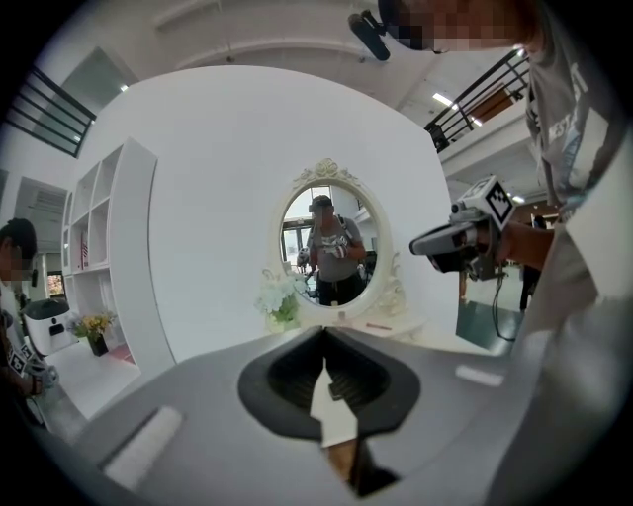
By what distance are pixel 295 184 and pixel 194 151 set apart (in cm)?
61.7

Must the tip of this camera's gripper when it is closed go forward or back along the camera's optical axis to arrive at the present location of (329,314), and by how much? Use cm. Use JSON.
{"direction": "forward", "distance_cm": 51.0}

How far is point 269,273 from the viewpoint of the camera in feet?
1.916

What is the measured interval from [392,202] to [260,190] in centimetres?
63.2

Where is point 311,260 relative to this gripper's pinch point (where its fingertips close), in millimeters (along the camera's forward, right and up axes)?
(547, -48, 18)

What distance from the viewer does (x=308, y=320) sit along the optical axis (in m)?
0.612

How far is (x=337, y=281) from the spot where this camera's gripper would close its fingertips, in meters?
0.572

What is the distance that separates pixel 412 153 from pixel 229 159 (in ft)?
3.433

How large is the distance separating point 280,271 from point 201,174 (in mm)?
631

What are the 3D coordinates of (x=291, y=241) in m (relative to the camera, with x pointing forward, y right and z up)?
(0.641, -0.126, 0.048)

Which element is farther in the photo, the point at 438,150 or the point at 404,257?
the point at 438,150

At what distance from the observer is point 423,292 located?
72.2 cm

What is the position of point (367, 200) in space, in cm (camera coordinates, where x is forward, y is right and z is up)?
(65.2, 21.8, 24.3)

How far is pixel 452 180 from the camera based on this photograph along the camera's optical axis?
2.414 m

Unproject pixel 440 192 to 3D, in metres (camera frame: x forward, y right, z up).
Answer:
(0.786, 0.792, 0.398)

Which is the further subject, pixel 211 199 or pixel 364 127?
pixel 364 127

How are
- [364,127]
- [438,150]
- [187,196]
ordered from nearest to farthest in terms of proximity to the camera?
1. [187,196]
2. [364,127]
3. [438,150]

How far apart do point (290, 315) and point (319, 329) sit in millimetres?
446

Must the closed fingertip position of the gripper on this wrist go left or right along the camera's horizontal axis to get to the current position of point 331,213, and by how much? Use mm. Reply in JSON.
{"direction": "right", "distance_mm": 45}

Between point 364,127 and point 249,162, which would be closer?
point 249,162

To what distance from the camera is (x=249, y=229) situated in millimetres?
605

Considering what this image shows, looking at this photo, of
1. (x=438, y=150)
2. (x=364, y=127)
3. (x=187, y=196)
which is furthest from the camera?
(x=438, y=150)

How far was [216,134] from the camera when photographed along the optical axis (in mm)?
577

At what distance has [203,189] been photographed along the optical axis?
57.8 centimetres

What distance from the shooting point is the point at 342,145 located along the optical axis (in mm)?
654

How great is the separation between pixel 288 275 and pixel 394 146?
924 millimetres

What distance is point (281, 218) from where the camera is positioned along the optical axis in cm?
59.5
